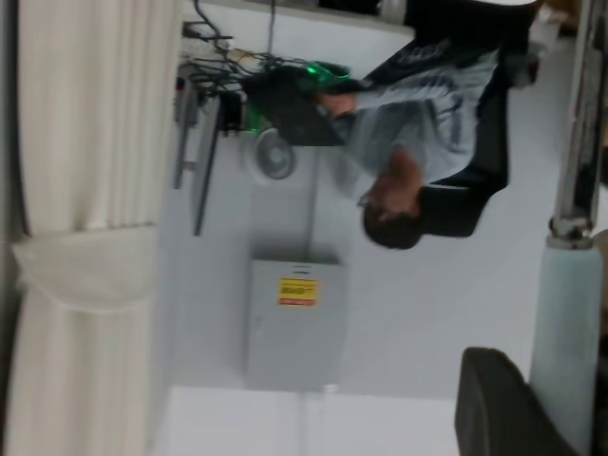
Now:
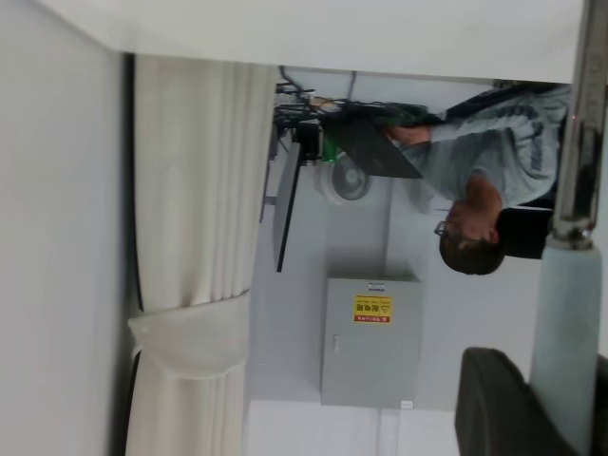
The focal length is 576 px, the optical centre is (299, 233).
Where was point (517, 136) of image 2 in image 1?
[437, 108]
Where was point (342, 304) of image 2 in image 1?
[266, 287]
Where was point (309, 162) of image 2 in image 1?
[231, 132]
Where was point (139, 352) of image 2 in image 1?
[24, 283]
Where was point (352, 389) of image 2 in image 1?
[276, 374]
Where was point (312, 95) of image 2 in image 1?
[230, 45]
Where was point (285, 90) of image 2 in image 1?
[201, 35]
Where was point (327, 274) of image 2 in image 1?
[251, 256]
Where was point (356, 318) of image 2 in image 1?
[281, 301]
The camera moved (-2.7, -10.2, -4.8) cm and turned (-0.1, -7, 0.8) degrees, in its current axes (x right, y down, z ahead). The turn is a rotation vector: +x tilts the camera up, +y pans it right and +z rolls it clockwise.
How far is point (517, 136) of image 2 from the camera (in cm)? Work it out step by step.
In image 1: (437, 108)
Lens distortion: small
With the camera's turn undone = (437, 108) rotated by (0.1, 7, -0.8) degrees = (512, 100)
Disparity in y = 100 - 136 = -36 px
Pixels from centre = 100 - 233 = -133 px
Depth = (focal length × move down - pixels from centre × move ahead) / disparity = (576 × (-10.2) - (-133) × (-4.8)) / (-36) = (-5875.2 - 638.4) / (-36) = -6513.6 / (-36) = 180.9 cm
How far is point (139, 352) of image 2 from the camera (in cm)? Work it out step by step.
In image 1: (24, 283)
Lens distortion: small
With the camera's turn undone = (24, 283) rotated by (0.1, 7, -0.8) degrees = (107, 283)
Disparity in y = 283 - 352 = -69 px
Pixels from centre = 283 - 233 = 50 px
Depth = (focal length × move down - pixels from centre × move ahead) / disparity = (576 × (-10.2) - 50 × (-4.8)) / (-69) = (-5875.2 - (-240)) / (-69) = -5635.2 / (-69) = 81.7 cm
